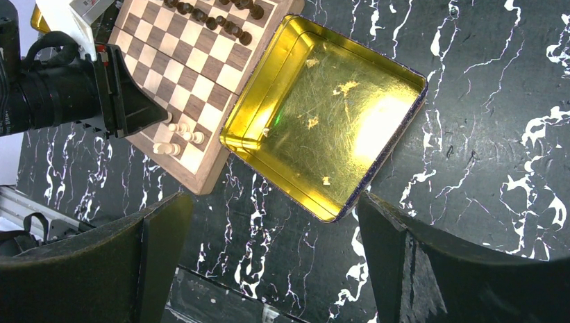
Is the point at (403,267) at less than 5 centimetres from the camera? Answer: Nope.
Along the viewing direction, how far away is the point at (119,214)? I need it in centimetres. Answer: Somewhere near 50 centimetres.
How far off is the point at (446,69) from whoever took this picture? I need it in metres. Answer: About 0.31 metres from the camera.
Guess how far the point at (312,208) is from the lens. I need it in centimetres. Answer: Depth: 31 centimetres.
